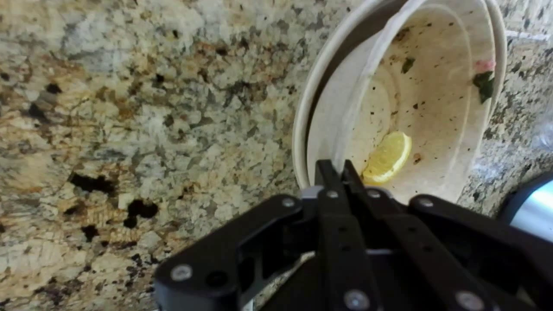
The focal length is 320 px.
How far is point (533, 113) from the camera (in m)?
0.431
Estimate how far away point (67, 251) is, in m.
0.239
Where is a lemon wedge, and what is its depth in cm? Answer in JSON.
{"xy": [389, 157], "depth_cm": 27.2}
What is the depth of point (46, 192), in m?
0.215
